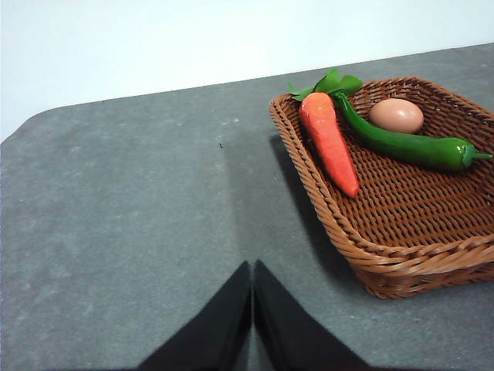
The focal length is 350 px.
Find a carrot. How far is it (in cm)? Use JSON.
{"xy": [331, 141], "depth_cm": 35.5}
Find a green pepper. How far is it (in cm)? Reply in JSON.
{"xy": [401, 144], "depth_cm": 36.1}
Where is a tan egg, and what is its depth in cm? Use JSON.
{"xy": [395, 115], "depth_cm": 39.4}
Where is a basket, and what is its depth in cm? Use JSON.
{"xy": [401, 256], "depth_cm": 19.3}
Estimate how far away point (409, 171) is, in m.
0.356
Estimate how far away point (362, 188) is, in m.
0.343
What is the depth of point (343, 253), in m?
0.205
